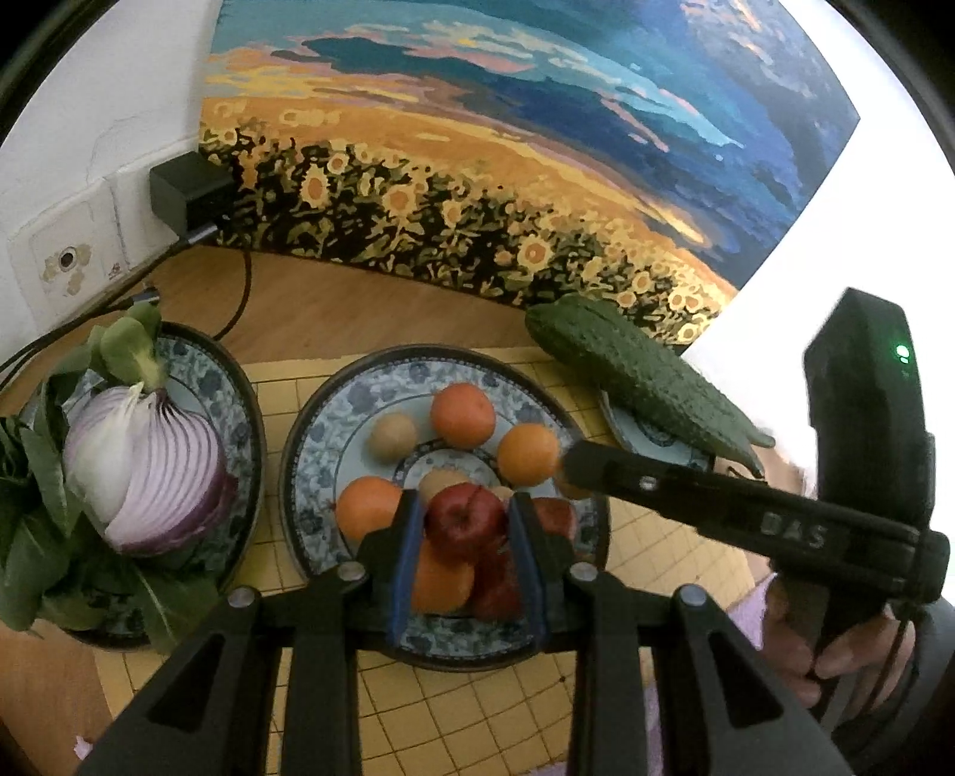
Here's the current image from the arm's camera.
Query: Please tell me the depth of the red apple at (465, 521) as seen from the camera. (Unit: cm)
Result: About 12.0 cm from the camera.
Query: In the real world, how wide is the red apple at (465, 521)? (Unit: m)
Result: Around 0.028 m, I'd say.
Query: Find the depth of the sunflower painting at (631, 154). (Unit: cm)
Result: Looks like 19.2 cm.
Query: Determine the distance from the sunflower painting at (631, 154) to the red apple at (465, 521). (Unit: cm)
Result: Best guess: 25.7 cm.
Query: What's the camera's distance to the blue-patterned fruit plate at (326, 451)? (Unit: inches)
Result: It's 6.7 in away.
